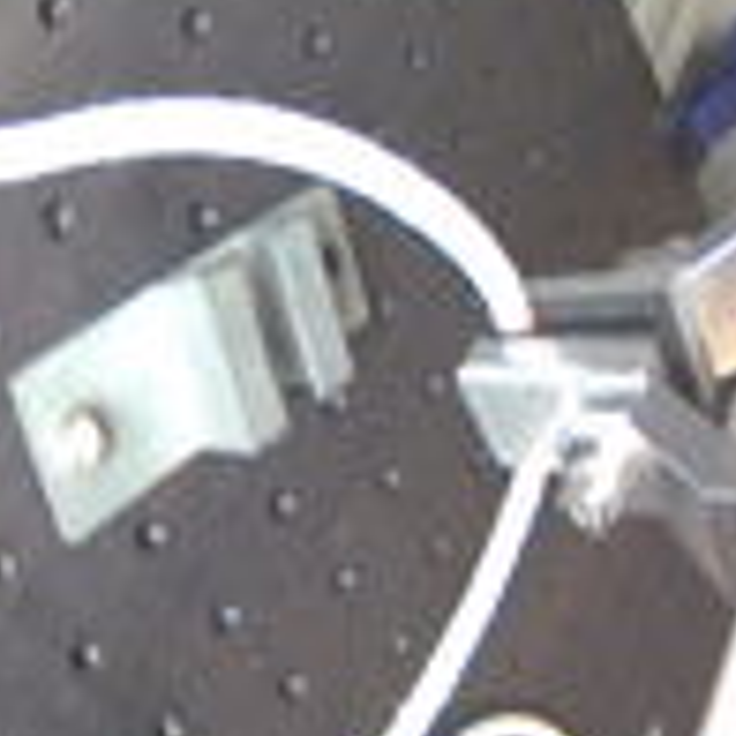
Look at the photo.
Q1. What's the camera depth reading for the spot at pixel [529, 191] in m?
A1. 0.250

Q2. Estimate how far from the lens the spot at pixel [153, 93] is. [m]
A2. 0.169

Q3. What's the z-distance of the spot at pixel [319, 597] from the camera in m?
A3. 0.196

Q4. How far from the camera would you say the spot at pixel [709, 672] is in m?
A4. 0.337

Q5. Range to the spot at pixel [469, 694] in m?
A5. 0.232

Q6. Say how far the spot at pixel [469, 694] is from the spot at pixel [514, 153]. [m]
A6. 0.128

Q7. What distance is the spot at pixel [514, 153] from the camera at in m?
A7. 0.245

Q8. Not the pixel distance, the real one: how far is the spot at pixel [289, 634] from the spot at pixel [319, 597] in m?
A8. 0.011

